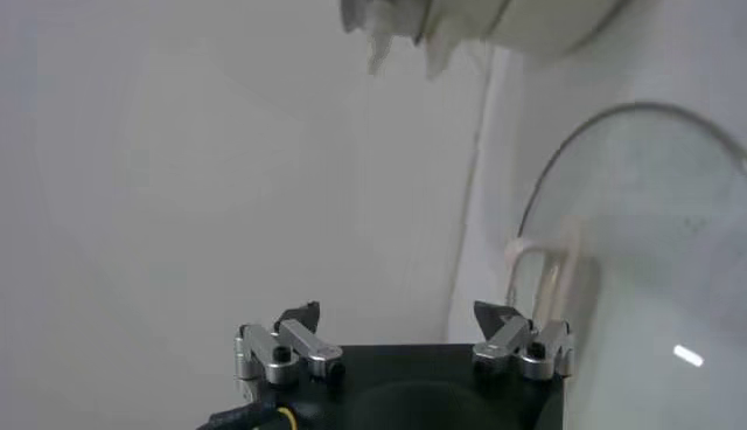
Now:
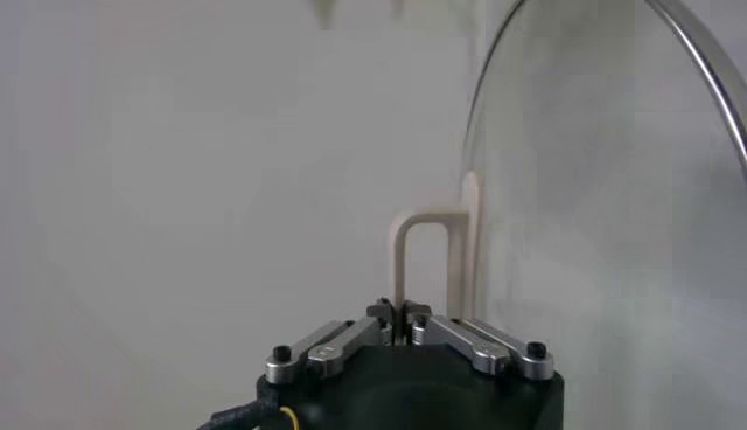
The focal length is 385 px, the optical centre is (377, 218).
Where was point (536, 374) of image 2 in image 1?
on the gripper
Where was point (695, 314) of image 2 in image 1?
[592, 348]
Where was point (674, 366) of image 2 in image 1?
[573, 381]
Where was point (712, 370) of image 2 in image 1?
[593, 385]
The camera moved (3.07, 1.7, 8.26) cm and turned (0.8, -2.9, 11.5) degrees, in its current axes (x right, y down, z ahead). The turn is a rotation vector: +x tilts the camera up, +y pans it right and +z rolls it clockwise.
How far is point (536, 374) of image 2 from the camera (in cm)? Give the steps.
In image 1: it moves with the camera, so can't triangulate
Depth by eye ~ 14.9 cm
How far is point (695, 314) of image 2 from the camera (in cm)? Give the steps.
In image 1: (592, 348)
Lens distortion: small
Corrected for the turn = (592, 348) rotated by (-0.8, 2.9, -11.5) degrees = (642, 309)
Parallax in x = 642 - 695 = -53 px
Pixels from centre = 642 - 377 = 265 px
Depth = (focal length * move right - pixels from centre * move ahead) / parallax = (385 * 3.07 - 265 * 8.26) / (-53) = (1181.95 - 2188.9) / (-53) = -1006.95 / (-53) = 19.0 cm
